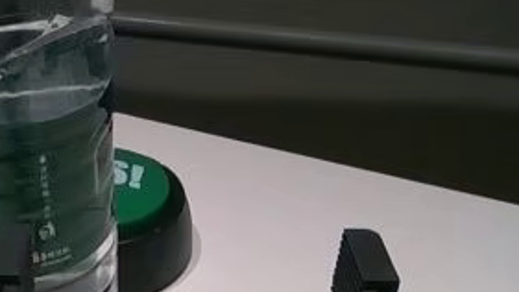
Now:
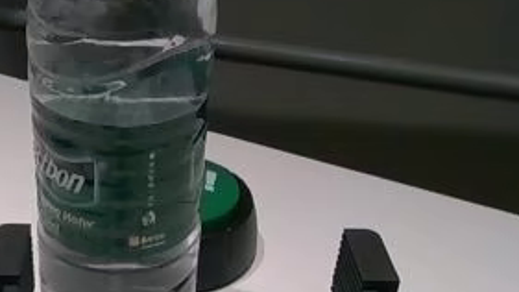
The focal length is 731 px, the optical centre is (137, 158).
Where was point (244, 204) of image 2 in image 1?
[175, 199]
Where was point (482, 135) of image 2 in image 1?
[434, 108]
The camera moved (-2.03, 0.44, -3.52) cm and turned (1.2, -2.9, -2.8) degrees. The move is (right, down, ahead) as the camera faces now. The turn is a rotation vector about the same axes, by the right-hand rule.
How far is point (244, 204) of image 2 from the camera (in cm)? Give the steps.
Same point in image 1: (175, 199)
Lens distortion: small
With the camera's turn undone = (175, 199) rotated by (-1.2, 2.9, 2.8) degrees = (210, 217)
Disparity in x = 210 − 244 = -34 px
Pixels from centre = 210 − 137 = 73 px
Depth = (focal length × move right − pixels from centre × move ahead) ÷ disparity = (731 × (-2.03) − 73 × (-3.52)) ÷ (-34) = (-1483.93 − (-256.96)) ÷ (-34) = -1226.97 ÷ (-34) = 36.1 cm
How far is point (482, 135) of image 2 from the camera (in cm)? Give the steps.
Same point in image 1: (434, 108)
Lens distortion: small
With the camera's turn undone = (434, 108) rotated by (-1.2, 2.9, 2.8) degrees = (479, 138)
Disparity in x = 479 − 482 = -3 px, too small to triangulate
Estimated depth ≈ 85.7 cm
